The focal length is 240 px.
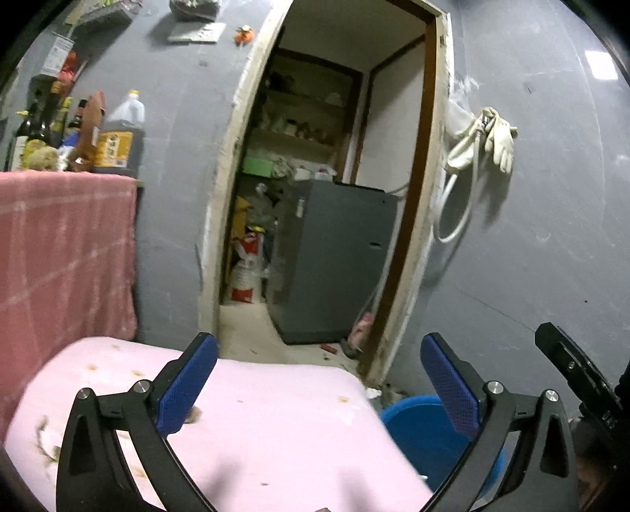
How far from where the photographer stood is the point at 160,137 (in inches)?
19.36

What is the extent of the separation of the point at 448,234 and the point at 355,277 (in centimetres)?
54.7

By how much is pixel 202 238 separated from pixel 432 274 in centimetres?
83.3

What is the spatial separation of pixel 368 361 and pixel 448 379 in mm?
1059

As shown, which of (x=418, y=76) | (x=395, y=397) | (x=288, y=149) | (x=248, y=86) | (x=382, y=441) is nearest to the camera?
(x=382, y=441)

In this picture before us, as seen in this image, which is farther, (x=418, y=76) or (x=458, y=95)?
(x=418, y=76)

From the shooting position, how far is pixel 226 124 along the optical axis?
54.8cm

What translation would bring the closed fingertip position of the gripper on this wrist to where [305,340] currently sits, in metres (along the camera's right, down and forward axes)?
(-0.060, 0.370, 1.140)

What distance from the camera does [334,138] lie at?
1865 mm

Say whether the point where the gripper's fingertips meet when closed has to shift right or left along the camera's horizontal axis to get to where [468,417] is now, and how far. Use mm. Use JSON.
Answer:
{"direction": "right", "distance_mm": 52}

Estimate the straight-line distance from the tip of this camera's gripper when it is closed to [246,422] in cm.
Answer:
18.4

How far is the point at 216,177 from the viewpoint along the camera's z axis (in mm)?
590

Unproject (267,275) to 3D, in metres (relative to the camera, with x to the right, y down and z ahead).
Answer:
(-0.346, 0.070, 1.673)

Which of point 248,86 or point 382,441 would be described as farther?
point 248,86

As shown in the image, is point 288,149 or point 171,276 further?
point 288,149

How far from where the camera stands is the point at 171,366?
0.075 metres

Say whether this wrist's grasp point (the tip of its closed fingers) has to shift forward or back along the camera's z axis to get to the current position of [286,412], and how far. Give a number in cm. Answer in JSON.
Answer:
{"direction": "forward", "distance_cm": 11.8}

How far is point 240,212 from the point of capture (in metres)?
1.506

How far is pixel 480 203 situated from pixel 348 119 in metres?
1.507

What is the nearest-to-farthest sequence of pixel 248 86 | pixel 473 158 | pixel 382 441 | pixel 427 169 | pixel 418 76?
pixel 382 441
pixel 248 86
pixel 473 158
pixel 427 169
pixel 418 76

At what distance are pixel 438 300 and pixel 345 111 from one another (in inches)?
68.78

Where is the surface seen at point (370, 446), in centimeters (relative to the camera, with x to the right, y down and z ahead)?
(6.0, 20.2, 21.0)

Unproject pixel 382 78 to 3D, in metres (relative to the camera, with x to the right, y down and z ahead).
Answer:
(0.524, -1.485, 1.439)

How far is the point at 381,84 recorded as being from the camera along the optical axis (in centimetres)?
145.5

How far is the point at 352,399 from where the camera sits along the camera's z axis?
288 mm

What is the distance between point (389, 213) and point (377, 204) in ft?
0.313

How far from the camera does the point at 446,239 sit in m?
0.755
